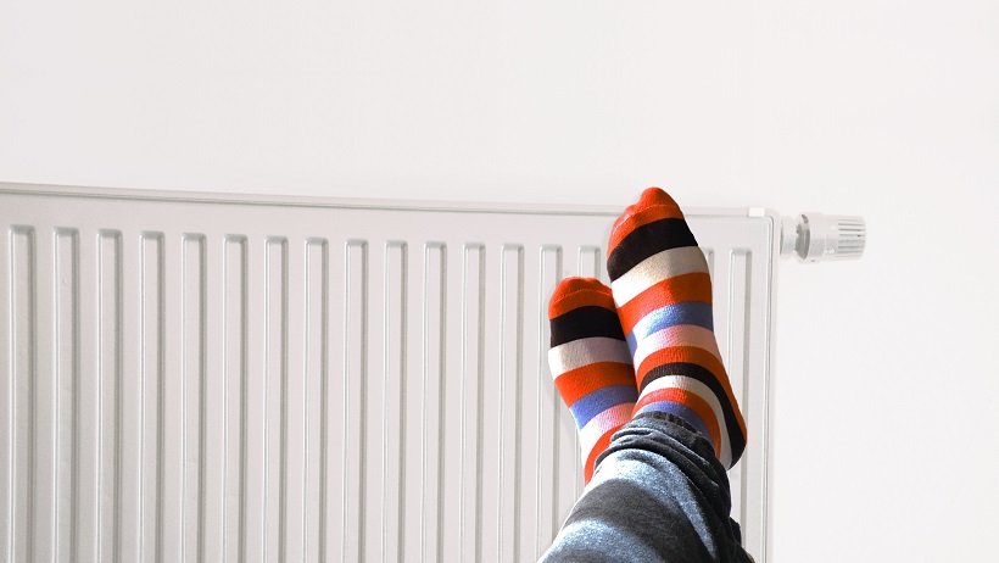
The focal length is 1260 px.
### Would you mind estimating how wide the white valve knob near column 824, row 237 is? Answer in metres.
0.048

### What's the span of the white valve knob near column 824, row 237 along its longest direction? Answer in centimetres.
9.0

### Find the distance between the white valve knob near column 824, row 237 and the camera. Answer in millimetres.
1325

